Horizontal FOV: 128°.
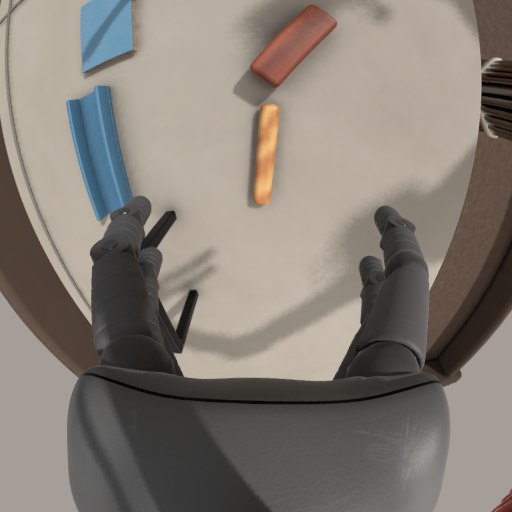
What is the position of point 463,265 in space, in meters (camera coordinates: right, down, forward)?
(1.747, 0.080, 1.379)

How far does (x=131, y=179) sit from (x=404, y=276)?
0.39 meters

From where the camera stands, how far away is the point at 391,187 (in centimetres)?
32.2

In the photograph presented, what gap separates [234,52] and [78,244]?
0.48 meters

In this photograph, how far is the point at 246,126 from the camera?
0.932ft

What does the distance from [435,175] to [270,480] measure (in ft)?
1.48

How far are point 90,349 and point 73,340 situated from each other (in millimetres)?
268

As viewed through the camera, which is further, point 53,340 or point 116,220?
point 53,340

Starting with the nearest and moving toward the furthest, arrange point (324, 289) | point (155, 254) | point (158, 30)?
point (155, 254), point (158, 30), point (324, 289)

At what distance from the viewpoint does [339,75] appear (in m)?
0.23

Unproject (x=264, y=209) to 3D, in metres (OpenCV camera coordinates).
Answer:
(0.013, -0.074, 0.359)

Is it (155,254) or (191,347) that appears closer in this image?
(155,254)

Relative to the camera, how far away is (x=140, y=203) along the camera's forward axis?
114 millimetres

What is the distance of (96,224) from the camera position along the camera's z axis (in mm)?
380

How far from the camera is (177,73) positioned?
235 millimetres

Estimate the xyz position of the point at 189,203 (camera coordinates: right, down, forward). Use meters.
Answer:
(-0.108, -0.085, 0.356)

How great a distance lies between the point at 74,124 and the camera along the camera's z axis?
238mm

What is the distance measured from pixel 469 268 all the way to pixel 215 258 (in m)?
2.18

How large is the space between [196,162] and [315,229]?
219 mm

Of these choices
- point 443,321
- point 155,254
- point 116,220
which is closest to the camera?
point 116,220

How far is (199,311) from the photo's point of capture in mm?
509

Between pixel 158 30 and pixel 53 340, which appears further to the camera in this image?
pixel 53 340

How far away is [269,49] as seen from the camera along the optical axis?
7.56 inches
